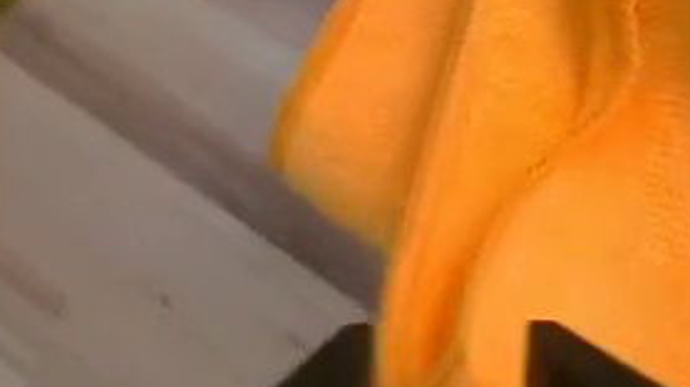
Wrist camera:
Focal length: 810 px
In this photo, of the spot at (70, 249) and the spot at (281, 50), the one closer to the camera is the spot at (281, 50).
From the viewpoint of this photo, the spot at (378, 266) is 18.7 centimetres away.
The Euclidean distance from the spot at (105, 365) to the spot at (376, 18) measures 12.1 centimetres.
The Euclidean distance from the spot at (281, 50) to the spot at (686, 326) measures 11.1 centimetres.
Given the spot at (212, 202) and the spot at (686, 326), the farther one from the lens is the spot at (212, 202).
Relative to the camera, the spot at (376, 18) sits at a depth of 17.8 centimetres.
